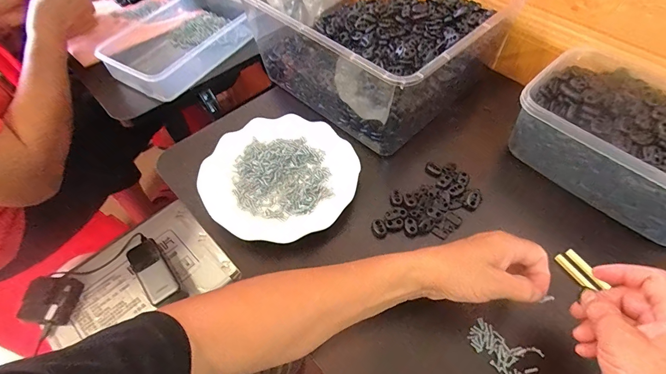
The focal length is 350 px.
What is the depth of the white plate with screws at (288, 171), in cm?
43.6
